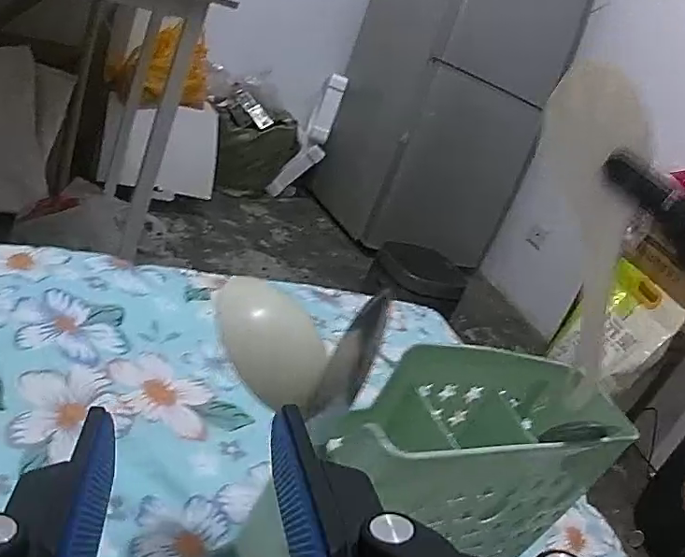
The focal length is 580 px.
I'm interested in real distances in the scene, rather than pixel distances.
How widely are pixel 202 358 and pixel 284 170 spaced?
75.11 inches

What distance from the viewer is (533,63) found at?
6.550 feet

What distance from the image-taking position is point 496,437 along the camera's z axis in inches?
11.38

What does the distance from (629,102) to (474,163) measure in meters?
1.926

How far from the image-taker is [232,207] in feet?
6.579

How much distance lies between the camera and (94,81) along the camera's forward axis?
5.303 ft

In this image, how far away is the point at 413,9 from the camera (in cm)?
195.3

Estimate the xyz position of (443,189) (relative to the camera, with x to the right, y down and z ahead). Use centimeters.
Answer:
(38.3, -32.6, 211.6)

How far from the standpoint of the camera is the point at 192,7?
84.0 cm

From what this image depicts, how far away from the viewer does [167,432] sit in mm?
305

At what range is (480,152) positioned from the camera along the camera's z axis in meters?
2.103

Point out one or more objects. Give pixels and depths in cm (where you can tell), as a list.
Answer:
- metal spoon (358, 343): 19.4 cm
- grey fridge (482, 44): 185.9 cm
- cream spoon (272, 343): 20.9 cm
- small dark bin (417, 273): 163.3 cm
- green slotted utensil basket (473, 446)
- white rice paddle (599, 128): 26.1 cm

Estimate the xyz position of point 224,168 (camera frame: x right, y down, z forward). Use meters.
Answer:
(-0.406, -0.388, 1.978)

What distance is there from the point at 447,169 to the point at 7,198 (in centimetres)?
148.2

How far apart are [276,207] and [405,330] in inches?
66.35

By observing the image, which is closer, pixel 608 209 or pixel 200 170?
pixel 608 209

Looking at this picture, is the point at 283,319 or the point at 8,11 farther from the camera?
the point at 8,11

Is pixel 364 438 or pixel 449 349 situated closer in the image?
pixel 364 438
